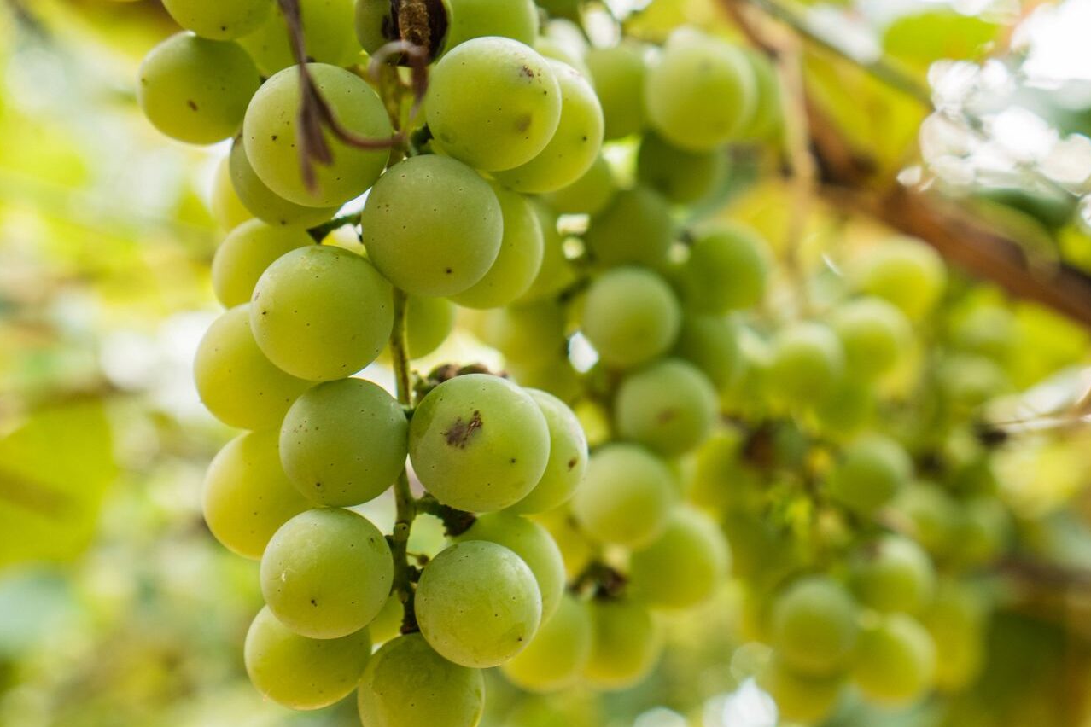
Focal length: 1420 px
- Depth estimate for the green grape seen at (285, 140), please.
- 6.9 inches
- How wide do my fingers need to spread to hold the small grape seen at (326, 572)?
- 0.6 inches
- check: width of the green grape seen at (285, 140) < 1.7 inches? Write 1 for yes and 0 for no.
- 1
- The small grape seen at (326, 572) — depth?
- 6.9 inches
